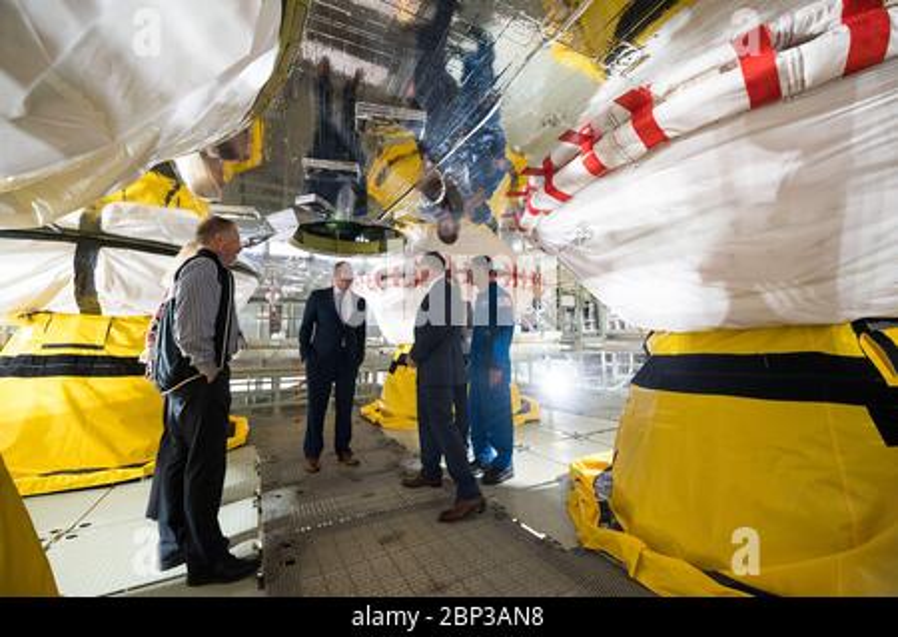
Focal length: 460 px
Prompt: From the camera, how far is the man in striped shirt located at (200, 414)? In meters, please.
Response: 2.12

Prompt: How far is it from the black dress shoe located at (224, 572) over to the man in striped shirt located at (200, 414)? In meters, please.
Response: 0.74

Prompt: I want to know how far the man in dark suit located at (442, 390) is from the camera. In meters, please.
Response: 2.89

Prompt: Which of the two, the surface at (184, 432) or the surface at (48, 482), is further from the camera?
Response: surface at (48, 482)

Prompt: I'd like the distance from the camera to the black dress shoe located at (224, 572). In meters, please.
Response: 2.13

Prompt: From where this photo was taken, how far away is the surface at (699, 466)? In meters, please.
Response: 1.94

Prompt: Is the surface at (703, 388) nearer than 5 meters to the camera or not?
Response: Yep.

